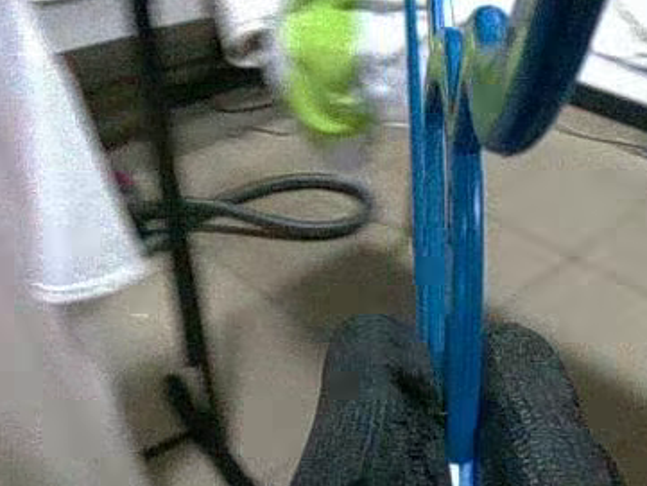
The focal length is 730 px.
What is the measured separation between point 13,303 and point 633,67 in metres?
0.547

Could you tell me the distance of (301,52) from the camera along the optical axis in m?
0.549

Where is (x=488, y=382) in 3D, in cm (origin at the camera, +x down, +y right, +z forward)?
(1.4, 1.7, 7.1)

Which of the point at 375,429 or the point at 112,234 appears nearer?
the point at 375,429

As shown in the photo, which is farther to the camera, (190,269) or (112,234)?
(190,269)

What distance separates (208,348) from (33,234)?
366mm

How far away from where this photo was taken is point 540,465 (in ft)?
0.200

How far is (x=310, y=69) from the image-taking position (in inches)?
21.65

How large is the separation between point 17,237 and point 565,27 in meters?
0.624

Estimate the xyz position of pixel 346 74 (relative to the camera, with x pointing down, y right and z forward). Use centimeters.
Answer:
(-12.0, 1.8, 53.5)

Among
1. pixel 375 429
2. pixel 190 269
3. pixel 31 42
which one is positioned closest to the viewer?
pixel 375 429

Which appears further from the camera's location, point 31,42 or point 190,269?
point 190,269

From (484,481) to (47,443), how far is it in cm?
82.1

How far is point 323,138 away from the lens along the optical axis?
584 mm

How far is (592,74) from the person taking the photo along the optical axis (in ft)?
1.457

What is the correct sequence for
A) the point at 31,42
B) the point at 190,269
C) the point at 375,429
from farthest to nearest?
the point at 190,269 → the point at 31,42 → the point at 375,429

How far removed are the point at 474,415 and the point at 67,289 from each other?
565 millimetres

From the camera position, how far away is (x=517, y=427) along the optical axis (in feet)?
0.215

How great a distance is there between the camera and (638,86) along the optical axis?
16.87 inches

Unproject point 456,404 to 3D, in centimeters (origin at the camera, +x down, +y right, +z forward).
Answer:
(1.6, 1.3, 7.0)

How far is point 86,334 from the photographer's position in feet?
2.287

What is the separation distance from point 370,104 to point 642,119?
19.7cm

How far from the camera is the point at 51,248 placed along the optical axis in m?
0.580
